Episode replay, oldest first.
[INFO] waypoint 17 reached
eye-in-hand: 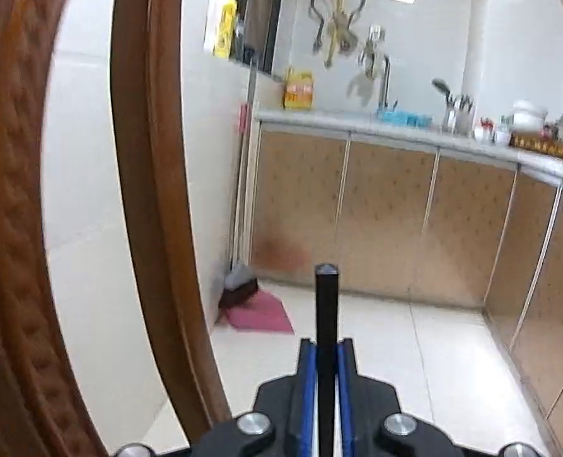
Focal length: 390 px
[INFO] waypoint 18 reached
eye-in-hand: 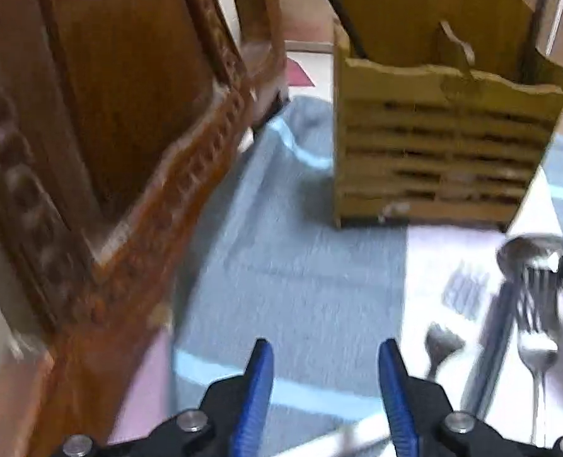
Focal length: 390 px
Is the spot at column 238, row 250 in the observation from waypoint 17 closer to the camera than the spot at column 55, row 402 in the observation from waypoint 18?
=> no
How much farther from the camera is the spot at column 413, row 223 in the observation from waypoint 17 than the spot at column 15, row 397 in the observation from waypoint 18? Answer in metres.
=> 1.53 m
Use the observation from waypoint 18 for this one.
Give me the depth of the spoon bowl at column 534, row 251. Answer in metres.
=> 0.23 m
